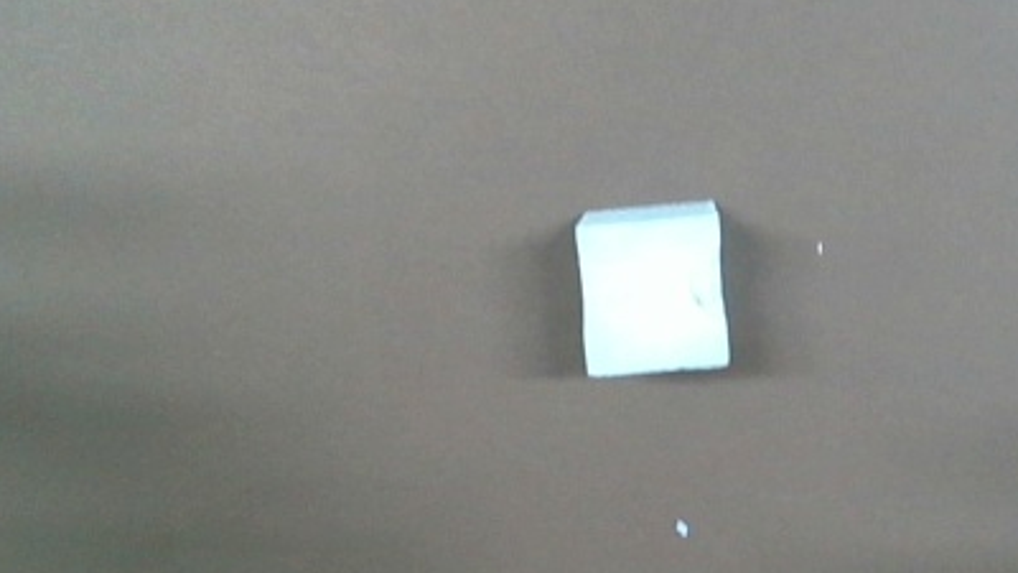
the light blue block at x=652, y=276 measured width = 0.054 m
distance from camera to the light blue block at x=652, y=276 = 0.391 m
